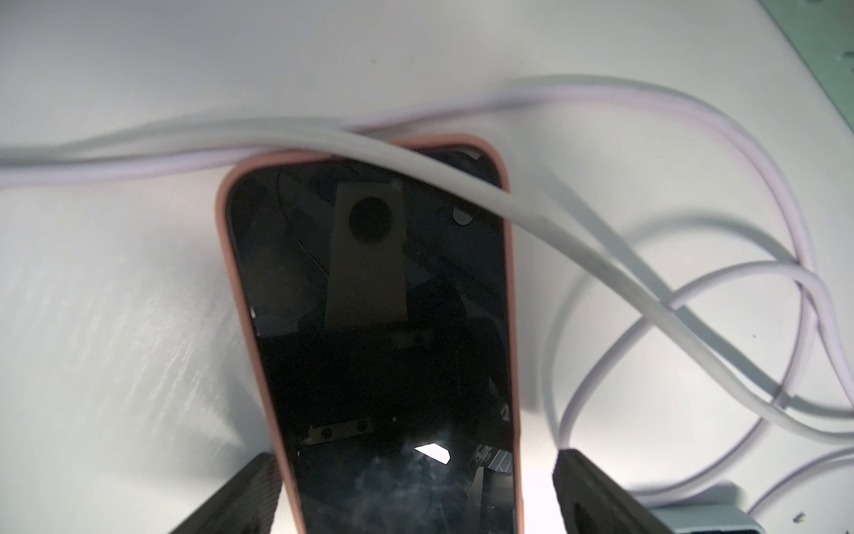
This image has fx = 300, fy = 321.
In end-effector terms, how much left/right and up/down until the tool tip points at the phone seen at <380, 459> in inches? Just the number. Use signs: + is right and up. -> (-0.5, 0.0)
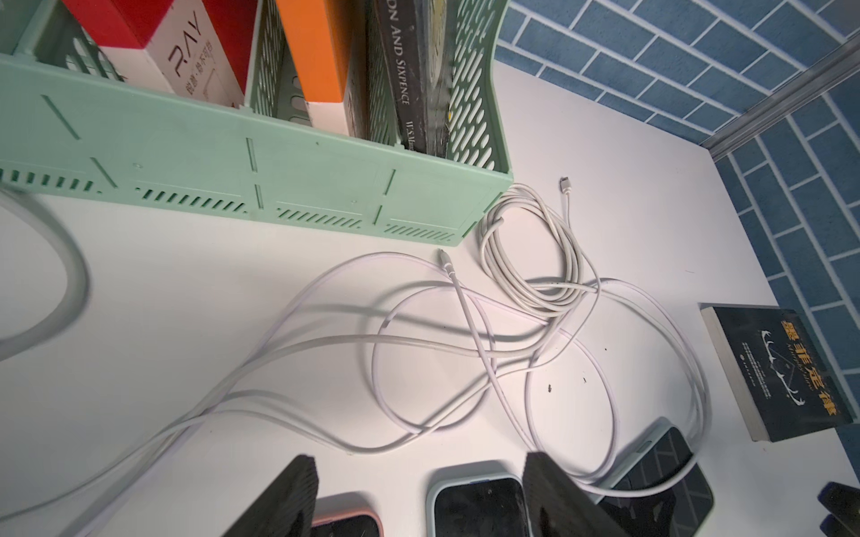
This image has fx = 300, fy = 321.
In end-effector terms, how much left/right and up/down until the tool tip points at the phone seen at <479, 506> in inches? Just the number. Count right and up as positive. -> (1.6, -5.0)
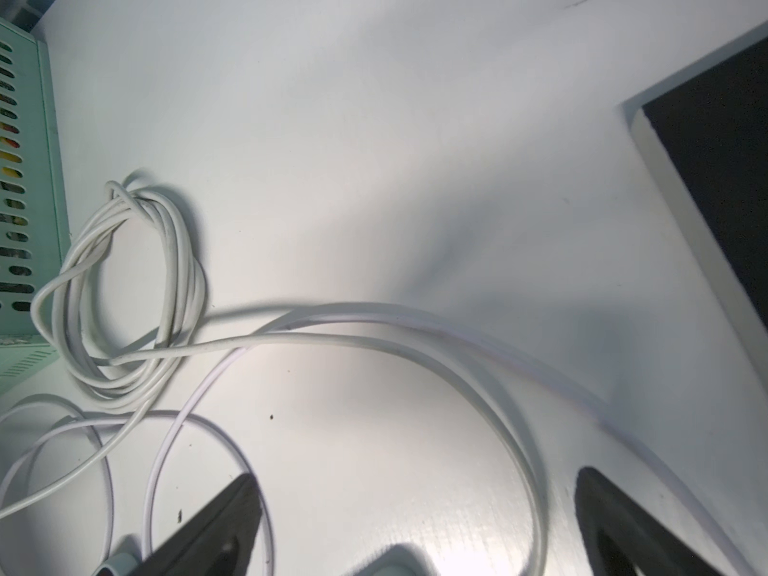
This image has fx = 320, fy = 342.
In end-effector terms, how much left/right and up/down until the tool tip points at the black book seen at <751, 138> in inches? Just the number. Use signs: + is right and up. -> (4.0, 3.3)
